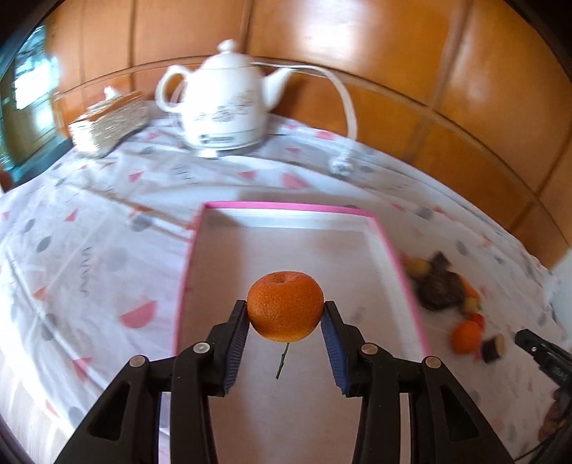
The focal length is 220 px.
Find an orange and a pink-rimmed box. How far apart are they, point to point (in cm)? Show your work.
Orange: pixel (285, 303), depth ~ 10.0 cm
Pink-rimmed box: pixel (300, 414), depth ~ 12.5 cm
Offset across the image ~ 9.5 cm
Depth offset = 12.5 - 10.0 = 2.5 cm
Distance = sqrt(offset across the image**2 + depth offset**2) = sqrt(9.5**2 + 2.5**2) = 9.8 cm
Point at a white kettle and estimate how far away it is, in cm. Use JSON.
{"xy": [225, 105], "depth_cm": 26.0}
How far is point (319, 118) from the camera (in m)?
0.382
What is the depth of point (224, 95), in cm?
25.0
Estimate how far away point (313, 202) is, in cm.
26.8
